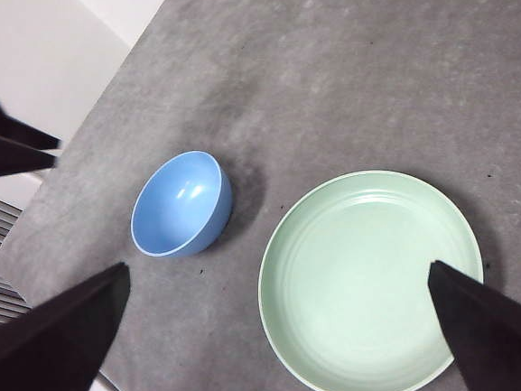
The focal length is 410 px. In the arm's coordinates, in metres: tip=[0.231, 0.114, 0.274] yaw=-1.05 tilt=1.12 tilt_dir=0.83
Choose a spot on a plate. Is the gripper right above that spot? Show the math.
Plate: at (371, 277)
Spot straight below the gripper: below the picture
Error right in the picture: about -0.049 m
Error up in the picture: about 0.101 m
Picture right, in the arm's axes = (cos(yaw), sin(yaw)) = (cos(-1.05), sin(-1.05)) = (0.498, -0.867)
Picture up, in the arm's axes = (-sin(yaw), cos(yaw)) = (0.867, 0.498)
Move = error right * picture right + error up * picture up = -0.049 * (0.498, -0.867) + 0.101 * (0.867, 0.498) = (0.063, 0.093) m
New position = tip + move = (0.231, 0.114) + (0.063, 0.093) = (0.294, 0.207) m
Distance to move = sqrt(0.063^2 + 0.093^2) = 0.112 m
Lined up (within 0.02 m)? 0.112 >= 0.02, so no
